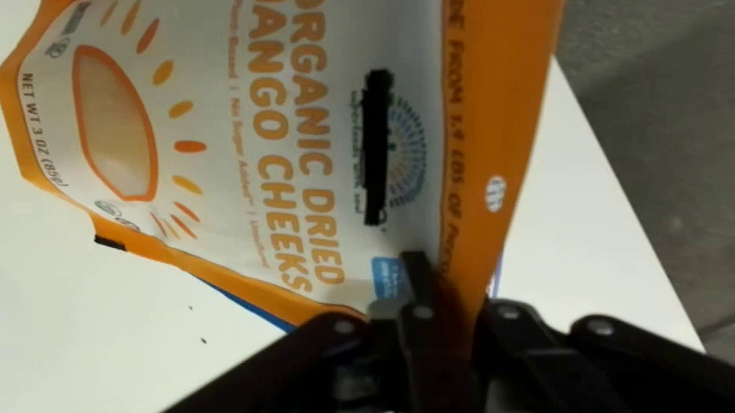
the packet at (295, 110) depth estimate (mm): 147
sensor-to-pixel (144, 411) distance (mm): 432
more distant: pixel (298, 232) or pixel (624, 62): pixel (624, 62)
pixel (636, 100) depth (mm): 1243
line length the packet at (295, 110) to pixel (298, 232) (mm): 38
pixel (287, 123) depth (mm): 149
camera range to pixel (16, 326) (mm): 386
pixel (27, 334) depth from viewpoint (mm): 390
